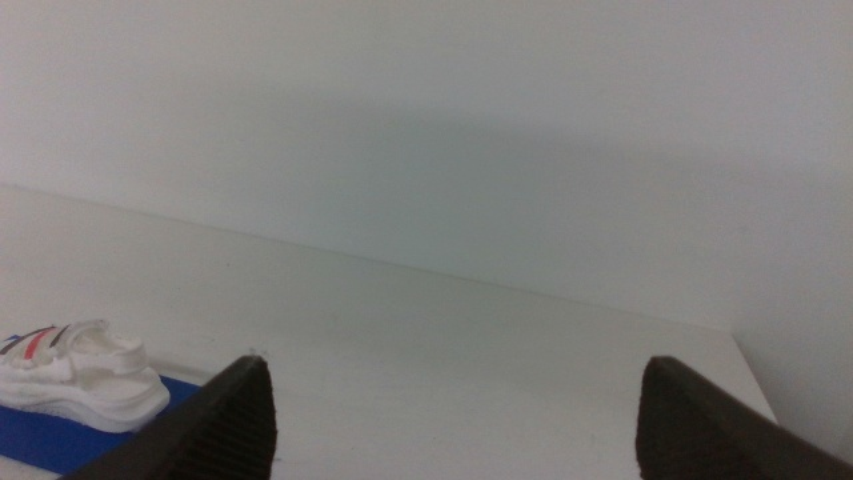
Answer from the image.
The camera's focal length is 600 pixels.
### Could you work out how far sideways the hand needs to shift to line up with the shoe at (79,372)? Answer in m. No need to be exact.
0.23 to the left

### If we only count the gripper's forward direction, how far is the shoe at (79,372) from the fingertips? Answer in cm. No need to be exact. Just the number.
23

